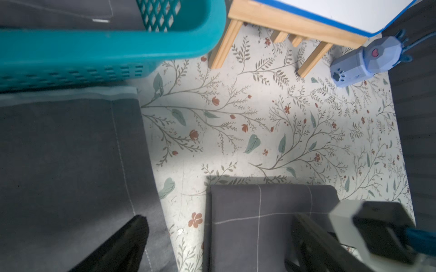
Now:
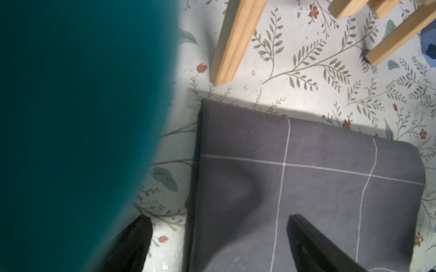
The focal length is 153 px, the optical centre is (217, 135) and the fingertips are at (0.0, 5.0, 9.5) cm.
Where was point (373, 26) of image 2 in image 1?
[302, 56]
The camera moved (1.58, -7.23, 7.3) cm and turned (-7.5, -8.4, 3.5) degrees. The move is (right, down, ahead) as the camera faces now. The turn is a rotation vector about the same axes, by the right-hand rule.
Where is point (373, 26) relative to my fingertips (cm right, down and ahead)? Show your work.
Match in image 1: (302, 56)
Lens distortion: small
With the camera's turn undone = (302, 56) rotated by (7.5, 8.4, -3.5) degrees = (337, 11)
Shift in x = 337 - 373 = -36 px
Pixels from centre = 337 - 217 = 120 px
Depth = (focal length * move right - pixels from centre * move ahead) / shift = (153 * 1.58 - 120 * 7.3) / (-36) = (241.74 - 876) / (-36) = -634.26 / (-36) = 17.6 cm
Right of the camera ≈ 18.1 cm
Down from the camera ≈ -11.8 cm
Offset = (right, down, depth) - fingertips = (18.1, -11.8, 17.6) - (0.0, 5.0, 9.5) = (18.1, -16.8, 8.1) cm
Between the fingers? no
